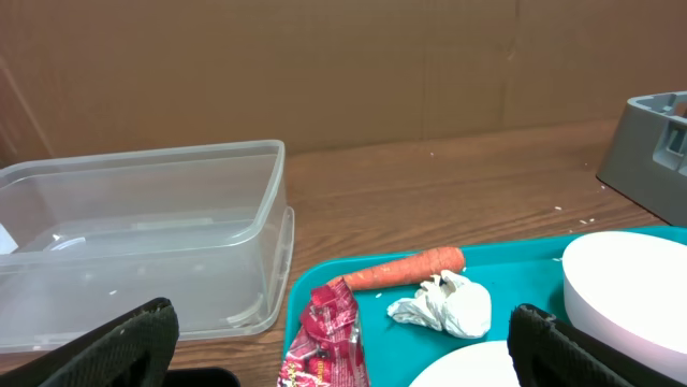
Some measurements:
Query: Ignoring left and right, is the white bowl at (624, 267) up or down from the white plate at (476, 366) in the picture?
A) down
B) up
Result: B
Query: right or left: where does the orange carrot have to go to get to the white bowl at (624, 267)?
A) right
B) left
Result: A
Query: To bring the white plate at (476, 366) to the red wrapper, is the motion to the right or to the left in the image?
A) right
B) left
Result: B
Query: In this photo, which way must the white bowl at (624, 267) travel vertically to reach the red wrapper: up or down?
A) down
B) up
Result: A
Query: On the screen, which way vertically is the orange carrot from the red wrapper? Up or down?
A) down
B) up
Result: B
